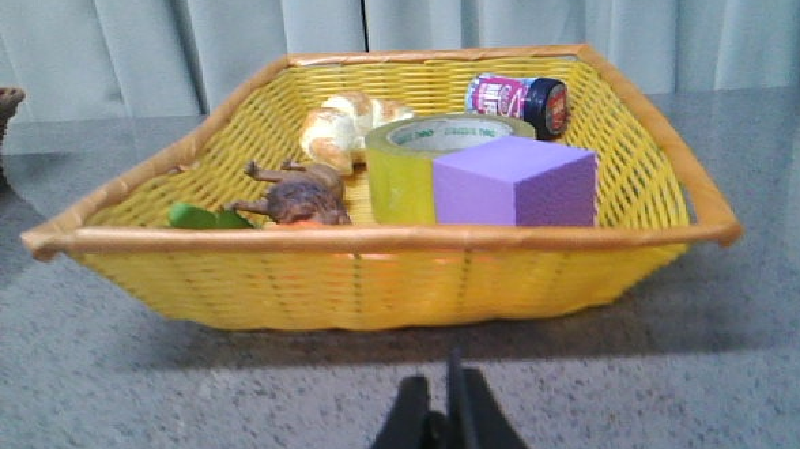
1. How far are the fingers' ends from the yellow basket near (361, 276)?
My estimate: 16.9cm.
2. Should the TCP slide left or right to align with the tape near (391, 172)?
Left, judging by the image.
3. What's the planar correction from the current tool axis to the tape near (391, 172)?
Move 2.9cm left and 3.0cm down.
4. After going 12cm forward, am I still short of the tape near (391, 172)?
Yes.
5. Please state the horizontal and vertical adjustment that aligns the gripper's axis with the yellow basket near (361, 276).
Move the gripper 3.4cm left and 4.2cm down.
